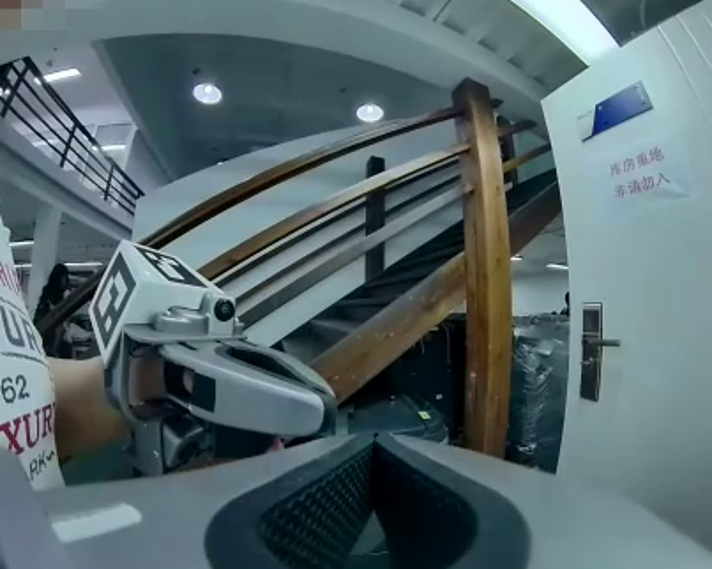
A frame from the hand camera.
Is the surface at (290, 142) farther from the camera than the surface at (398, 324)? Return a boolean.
true
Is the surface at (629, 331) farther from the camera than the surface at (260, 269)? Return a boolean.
false
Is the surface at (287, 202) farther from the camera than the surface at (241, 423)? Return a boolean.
true
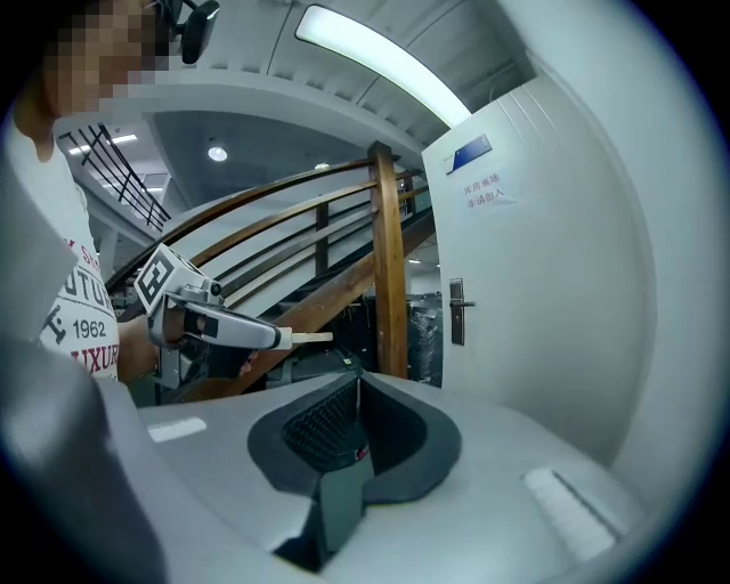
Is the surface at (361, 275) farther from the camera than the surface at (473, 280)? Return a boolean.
true
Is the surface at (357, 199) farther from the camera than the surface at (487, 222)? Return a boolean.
true
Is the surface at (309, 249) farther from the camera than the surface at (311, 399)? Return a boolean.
true
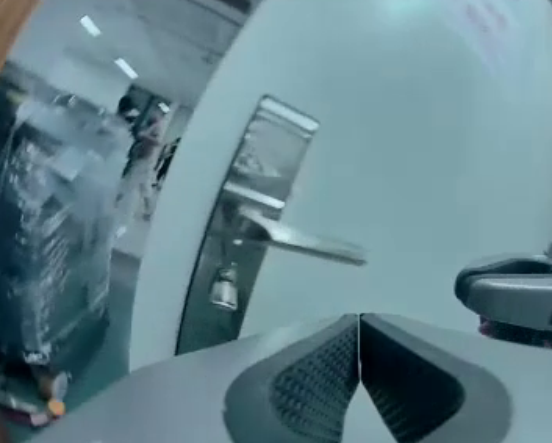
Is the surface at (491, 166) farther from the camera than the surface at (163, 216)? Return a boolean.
true
